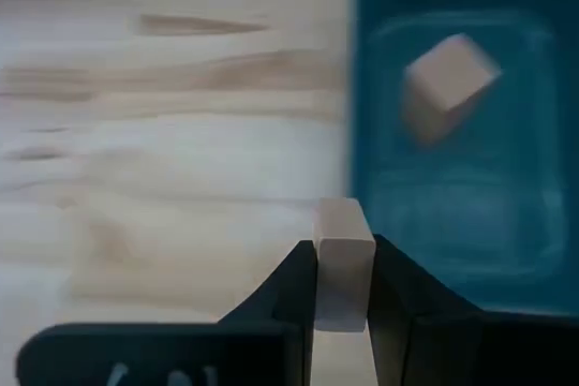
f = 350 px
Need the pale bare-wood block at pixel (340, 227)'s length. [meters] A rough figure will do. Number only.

0.04

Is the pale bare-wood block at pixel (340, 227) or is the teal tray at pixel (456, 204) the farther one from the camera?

teal tray

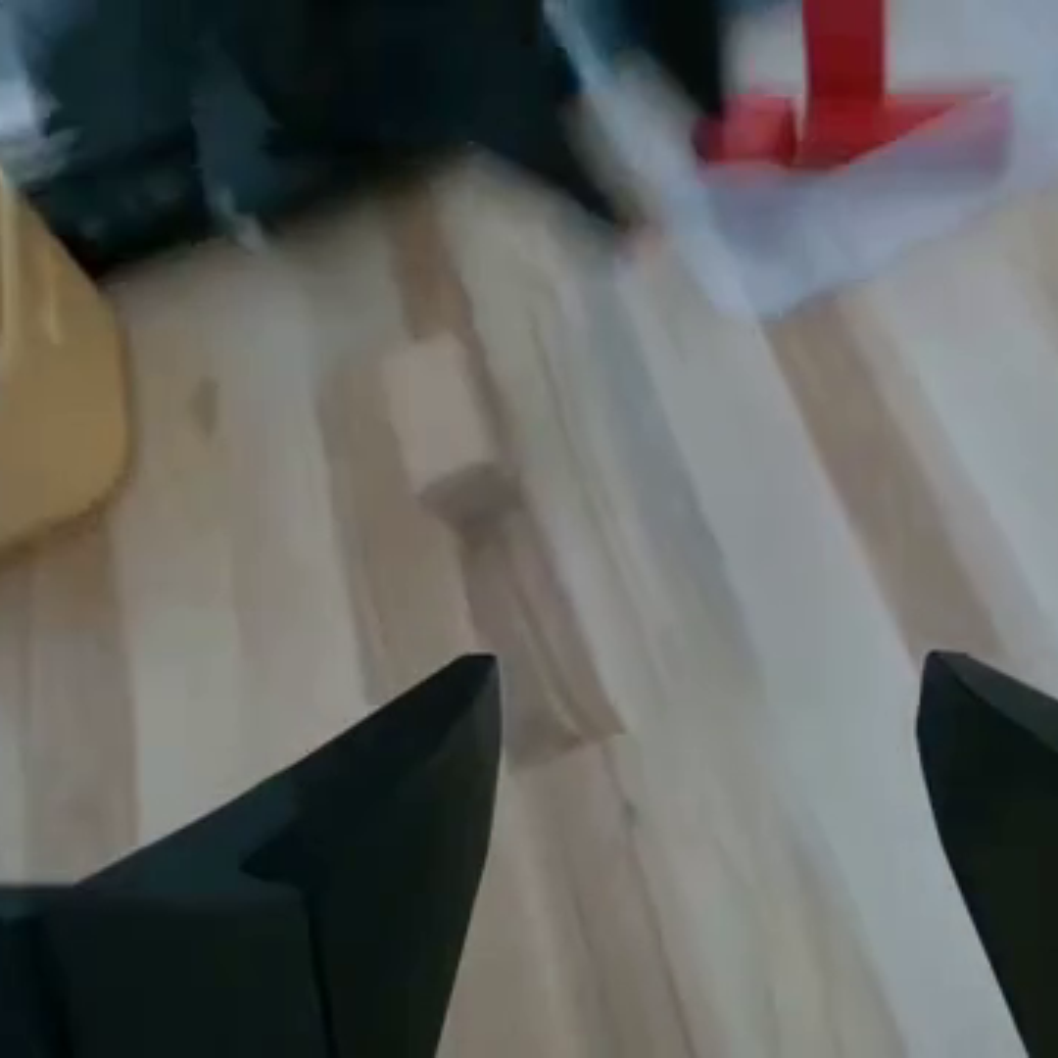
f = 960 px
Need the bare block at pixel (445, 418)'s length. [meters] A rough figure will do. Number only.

0.07

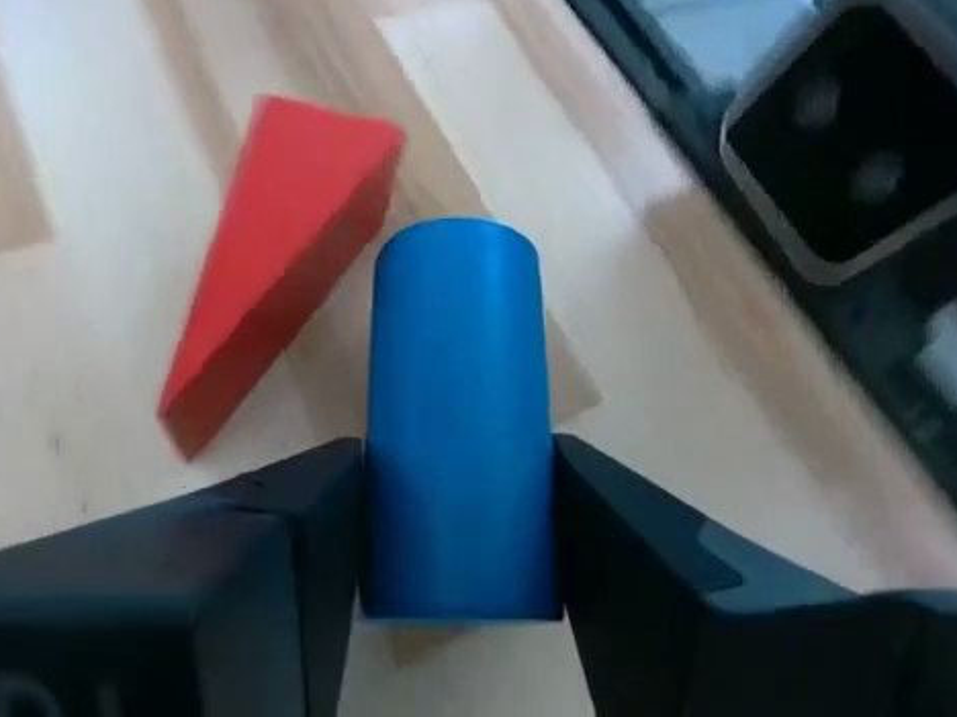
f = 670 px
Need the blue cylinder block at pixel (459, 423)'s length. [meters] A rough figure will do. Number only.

0.06

